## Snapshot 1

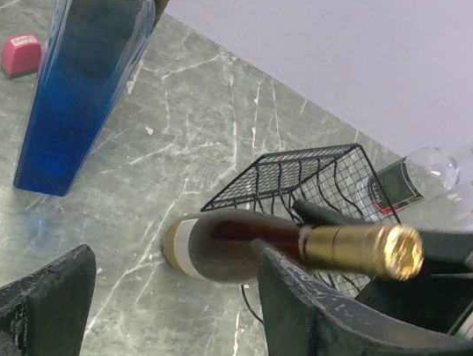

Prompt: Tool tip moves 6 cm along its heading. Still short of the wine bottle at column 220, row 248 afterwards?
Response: yes

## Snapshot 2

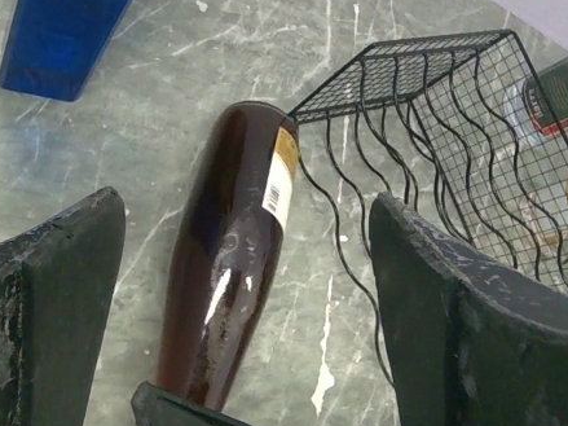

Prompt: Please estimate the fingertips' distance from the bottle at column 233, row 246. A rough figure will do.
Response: 21 cm in a straight line.

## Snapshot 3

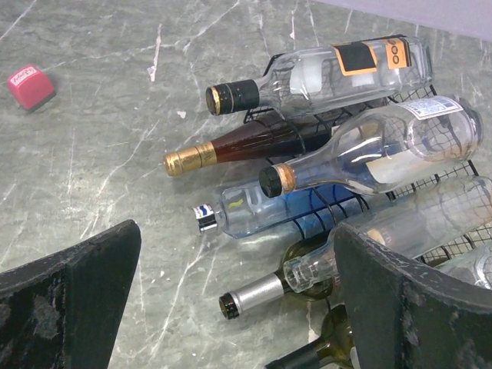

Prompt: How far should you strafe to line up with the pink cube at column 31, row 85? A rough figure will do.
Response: Around 26 cm to the left.

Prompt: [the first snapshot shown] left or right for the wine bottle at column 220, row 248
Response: The answer is right.

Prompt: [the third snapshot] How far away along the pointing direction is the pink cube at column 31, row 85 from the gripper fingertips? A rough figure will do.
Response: 26 cm or so.

